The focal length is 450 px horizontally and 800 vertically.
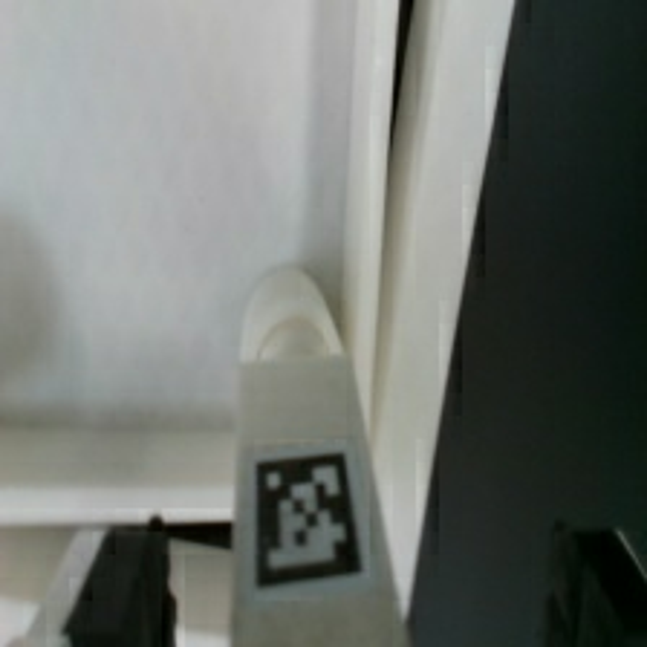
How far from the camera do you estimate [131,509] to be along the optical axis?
142mm

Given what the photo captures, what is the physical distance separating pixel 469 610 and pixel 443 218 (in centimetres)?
11.3

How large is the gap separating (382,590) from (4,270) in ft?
0.45

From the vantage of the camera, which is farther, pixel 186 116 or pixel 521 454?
pixel 521 454

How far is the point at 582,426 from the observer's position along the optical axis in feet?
0.66

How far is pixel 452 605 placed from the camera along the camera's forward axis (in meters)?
0.20

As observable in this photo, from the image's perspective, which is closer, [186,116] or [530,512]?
[186,116]

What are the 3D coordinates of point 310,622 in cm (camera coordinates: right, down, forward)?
(-0.3, 3.1, 8.2)

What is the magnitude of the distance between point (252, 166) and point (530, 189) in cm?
10.7

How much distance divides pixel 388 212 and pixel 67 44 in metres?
0.10

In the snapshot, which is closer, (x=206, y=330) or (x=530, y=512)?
(x=206, y=330)

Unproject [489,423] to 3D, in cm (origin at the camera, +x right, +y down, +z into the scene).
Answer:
(6.8, 2.5, 19.2)

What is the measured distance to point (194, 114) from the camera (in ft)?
0.50

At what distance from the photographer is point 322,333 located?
0.466ft

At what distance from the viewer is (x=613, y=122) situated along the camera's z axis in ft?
0.59

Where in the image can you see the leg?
(304, 463)

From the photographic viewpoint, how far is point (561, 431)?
20.0 cm

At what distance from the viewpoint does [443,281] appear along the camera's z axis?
0.15 meters
